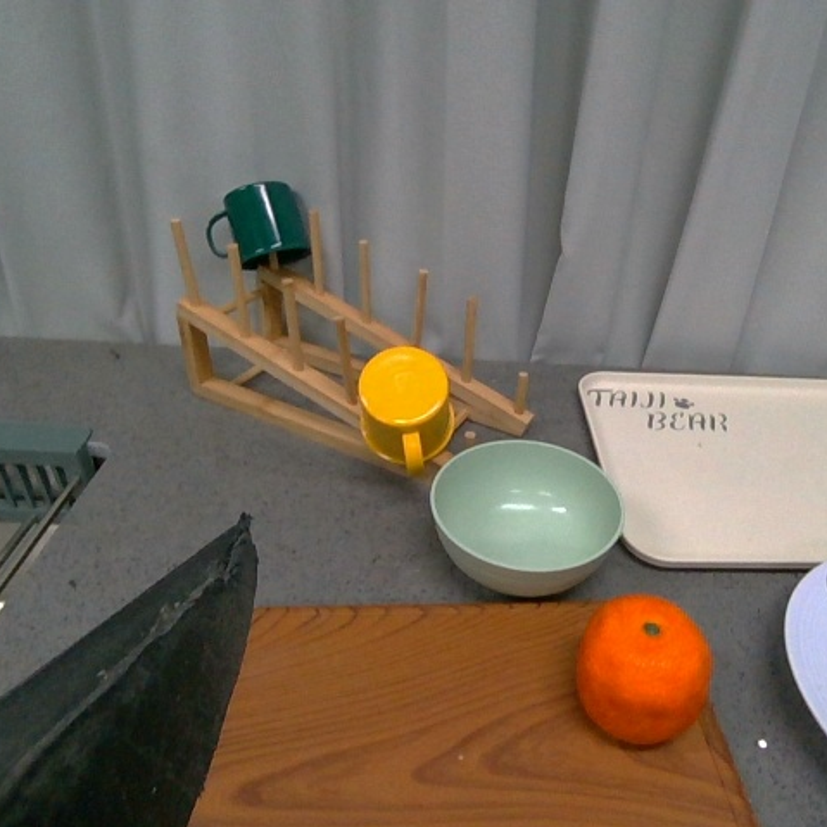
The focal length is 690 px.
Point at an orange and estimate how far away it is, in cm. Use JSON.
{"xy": [643, 667], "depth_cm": 35.2}
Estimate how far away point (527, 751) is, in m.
0.378
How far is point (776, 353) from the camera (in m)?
0.769
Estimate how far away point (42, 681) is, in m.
0.068
